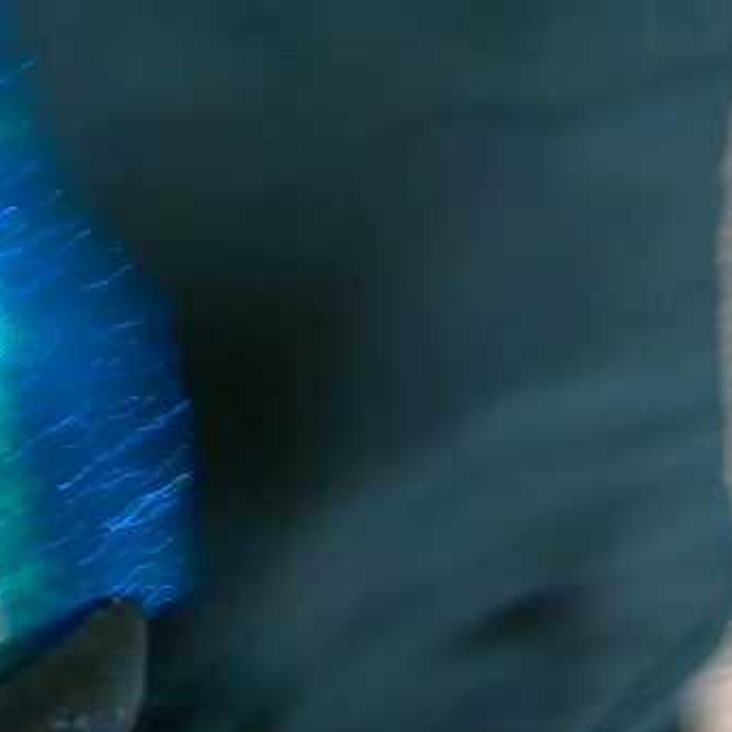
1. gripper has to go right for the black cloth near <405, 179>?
no
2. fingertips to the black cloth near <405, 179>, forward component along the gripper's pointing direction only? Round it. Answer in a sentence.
Ignoring sideways offset, the black cloth near <405, 179> is ahead of the fingertips along the approach axis by 6 inches.
